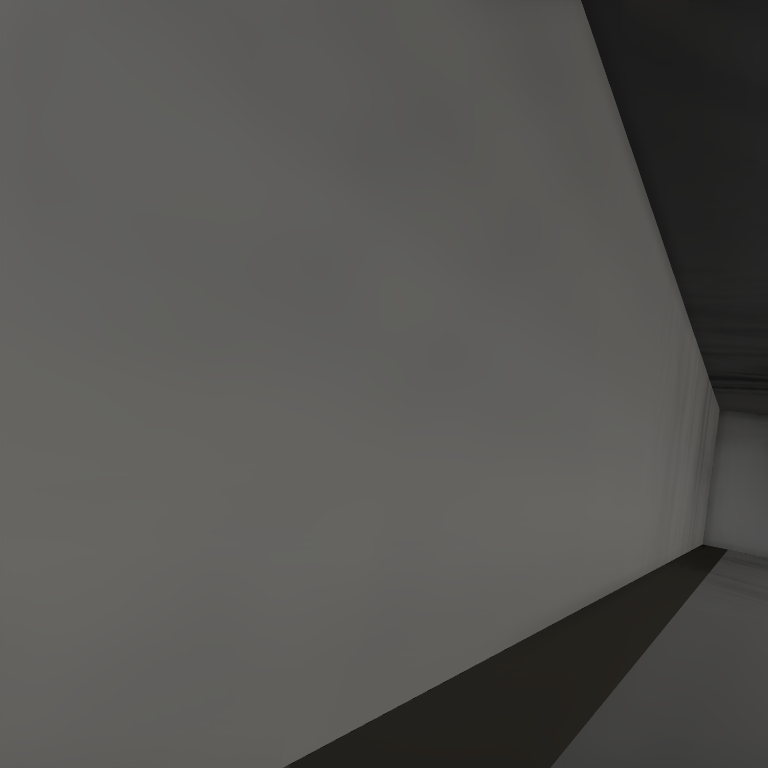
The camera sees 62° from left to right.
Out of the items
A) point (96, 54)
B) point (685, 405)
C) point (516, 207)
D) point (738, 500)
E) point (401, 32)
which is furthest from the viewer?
point (738, 500)

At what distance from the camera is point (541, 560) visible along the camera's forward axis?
0.18 m

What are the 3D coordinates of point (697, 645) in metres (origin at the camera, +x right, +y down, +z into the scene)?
(0.099, 0.083, 0.201)

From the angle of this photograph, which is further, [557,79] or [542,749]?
[557,79]

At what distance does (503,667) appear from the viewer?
0.14m

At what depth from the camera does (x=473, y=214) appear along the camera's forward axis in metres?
0.12

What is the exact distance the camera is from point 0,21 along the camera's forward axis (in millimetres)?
45

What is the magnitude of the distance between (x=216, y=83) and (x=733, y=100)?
177mm

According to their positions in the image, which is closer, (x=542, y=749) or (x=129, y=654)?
(x=129, y=654)

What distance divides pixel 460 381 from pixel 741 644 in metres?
0.17

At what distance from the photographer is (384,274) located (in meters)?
0.09

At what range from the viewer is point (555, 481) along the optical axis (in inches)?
7.11

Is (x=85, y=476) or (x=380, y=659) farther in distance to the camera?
(x=380, y=659)

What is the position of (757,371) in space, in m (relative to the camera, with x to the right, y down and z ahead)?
(0.306, -0.010, 0.522)

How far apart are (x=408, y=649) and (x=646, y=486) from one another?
0.25 metres

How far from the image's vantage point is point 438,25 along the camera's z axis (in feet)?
0.32

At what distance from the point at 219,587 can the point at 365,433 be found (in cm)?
3.1

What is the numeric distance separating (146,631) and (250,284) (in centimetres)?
3.7

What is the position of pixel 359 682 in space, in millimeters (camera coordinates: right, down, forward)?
(-4, 46, 98)

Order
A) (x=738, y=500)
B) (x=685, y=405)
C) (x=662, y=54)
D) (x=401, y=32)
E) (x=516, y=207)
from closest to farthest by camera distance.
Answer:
(x=401, y=32) → (x=516, y=207) → (x=662, y=54) → (x=685, y=405) → (x=738, y=500)

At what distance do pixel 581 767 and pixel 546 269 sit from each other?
104 millimetres

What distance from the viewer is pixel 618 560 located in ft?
0.92

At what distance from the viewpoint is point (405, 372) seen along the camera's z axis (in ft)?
0.33
